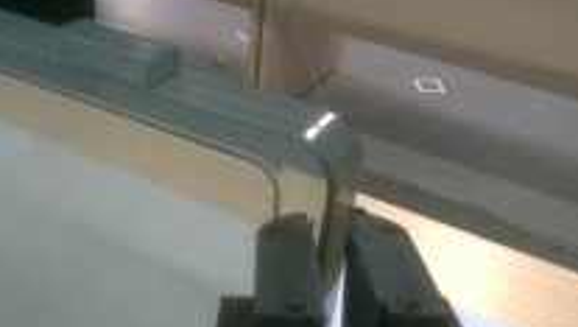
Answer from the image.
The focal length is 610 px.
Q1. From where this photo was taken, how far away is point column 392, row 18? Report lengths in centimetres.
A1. From the viewpoint of this photo, point column 392, row 18 is 152.1 centimeters away.

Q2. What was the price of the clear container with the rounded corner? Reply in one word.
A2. Unknown

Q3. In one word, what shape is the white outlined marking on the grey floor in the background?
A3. Quadrilateral

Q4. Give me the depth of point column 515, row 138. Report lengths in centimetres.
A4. In this image, the depth of point column 515, row 138 is roughly 190.6 centimeters.

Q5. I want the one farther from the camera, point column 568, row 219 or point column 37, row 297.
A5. Between point column 568, row 219 and point column 37, row 297, the one lying at greater depth is point column 568, row 219.

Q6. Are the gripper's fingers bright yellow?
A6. No, the gripper's fingers are dark.

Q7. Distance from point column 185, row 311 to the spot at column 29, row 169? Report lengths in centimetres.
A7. The spot at column 29, row 169 and point column 185, row 311 are 6.3 centimeters apart.

